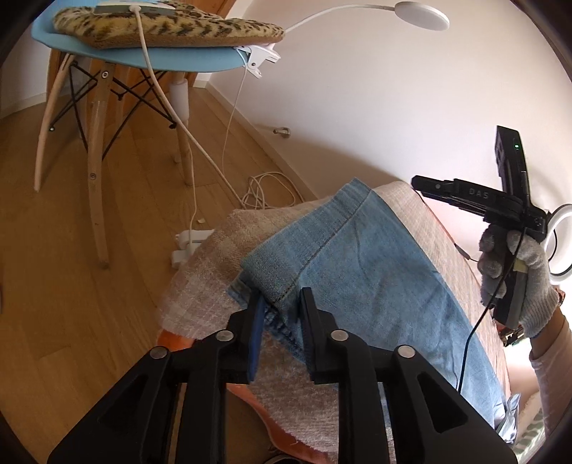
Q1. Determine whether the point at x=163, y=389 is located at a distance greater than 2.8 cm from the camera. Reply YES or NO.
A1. YES

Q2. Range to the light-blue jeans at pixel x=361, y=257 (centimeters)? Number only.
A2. 18.2

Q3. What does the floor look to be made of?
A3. Wood or wood-look laminate

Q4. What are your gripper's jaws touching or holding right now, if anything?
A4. They are at the folded blue denim garment, seemingly touching or pinching its edge.

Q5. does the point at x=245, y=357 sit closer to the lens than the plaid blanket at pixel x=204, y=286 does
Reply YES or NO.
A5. YES

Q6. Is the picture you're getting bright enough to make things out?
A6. Yes, the scene is lit well enough to see the objects clearly.

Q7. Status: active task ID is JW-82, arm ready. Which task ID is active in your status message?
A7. JW-82

